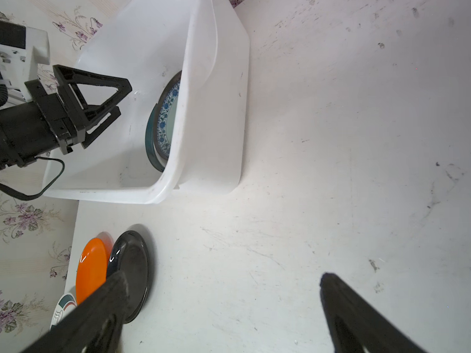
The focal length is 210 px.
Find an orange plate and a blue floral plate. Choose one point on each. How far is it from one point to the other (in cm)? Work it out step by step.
Orange plate: at (90, 276), depth ≈ 50.5 cm
Blue floral plate: at (168, 100), depth ≈ 41.3 cm
Gap across the image ≈ 42.3 cm
Depth gap = 50.5 − 41.3 = 9.2 cm
Total distance = √(gap across the image² + depth gap²) = √(42.3² + 9.2²) = 43.3 cm
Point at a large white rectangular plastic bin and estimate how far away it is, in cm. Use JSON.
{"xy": [177, 29], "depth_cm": 38.8}
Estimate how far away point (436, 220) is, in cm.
18.3
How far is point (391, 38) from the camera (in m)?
0.24
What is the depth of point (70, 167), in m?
0.47
